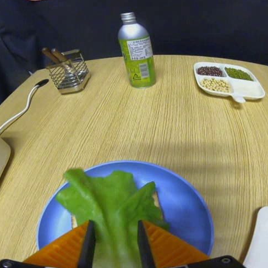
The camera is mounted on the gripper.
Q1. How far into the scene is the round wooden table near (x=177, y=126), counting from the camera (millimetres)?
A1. Roughly 312mm.

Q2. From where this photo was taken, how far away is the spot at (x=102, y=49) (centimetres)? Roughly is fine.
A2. It's roughly 69cm from the lens.

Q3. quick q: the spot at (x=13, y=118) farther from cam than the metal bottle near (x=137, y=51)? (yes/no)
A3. Yes.

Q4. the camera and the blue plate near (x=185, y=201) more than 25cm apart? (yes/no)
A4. No.

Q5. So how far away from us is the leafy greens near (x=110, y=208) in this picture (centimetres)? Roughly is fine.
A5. About 15cm.

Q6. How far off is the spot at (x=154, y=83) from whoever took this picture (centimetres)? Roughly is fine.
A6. The camera is 42cm from the spot at (x=154, y=83).

